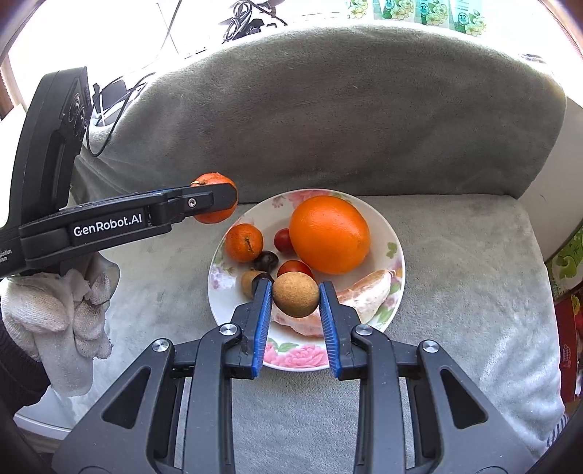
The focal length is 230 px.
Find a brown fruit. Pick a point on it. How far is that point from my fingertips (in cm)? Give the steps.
Where the fingertips would meet: at (295, 293), depth ≈ 12.9 cm
Brown fruit: at (296, 294), depth ≈ 11.0 cm
Ahead = object depth − fingertip depth = 11.0 − 12.9 = -1.9 cm
Right of the fingertips ≈ 0.0 cm
Down from the fingertips ≈ -0.4 cm
Straight-line distance = √(ahead² + right² + down²) = √((-1.9)² + 0.0² + (-0.4)²) = 1.9 cm
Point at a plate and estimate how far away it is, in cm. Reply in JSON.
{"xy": [395, 255], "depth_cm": 18.3}
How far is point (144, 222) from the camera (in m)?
0.084
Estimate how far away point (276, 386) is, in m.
0.163
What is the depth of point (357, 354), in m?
0.068
